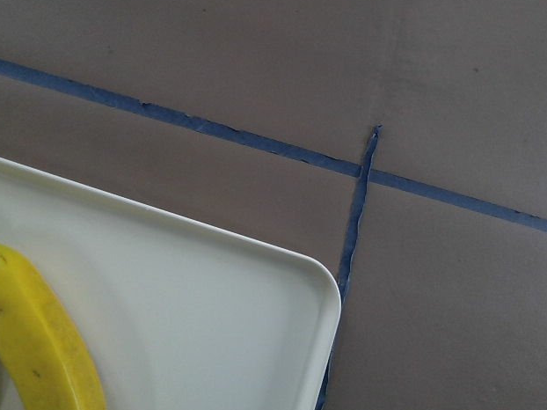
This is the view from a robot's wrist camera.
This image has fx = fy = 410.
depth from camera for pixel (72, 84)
Somewhere near 26.8 cm.
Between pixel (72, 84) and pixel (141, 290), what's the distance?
Best guess: 14.2 cm.
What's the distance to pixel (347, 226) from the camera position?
Roughly 30.1 cm.
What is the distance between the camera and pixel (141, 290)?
I'd estimate 26.4 cm.
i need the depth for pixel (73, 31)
Looks like 27.1 cm.
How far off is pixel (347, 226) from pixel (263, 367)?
The distance is about 11.5 cm.
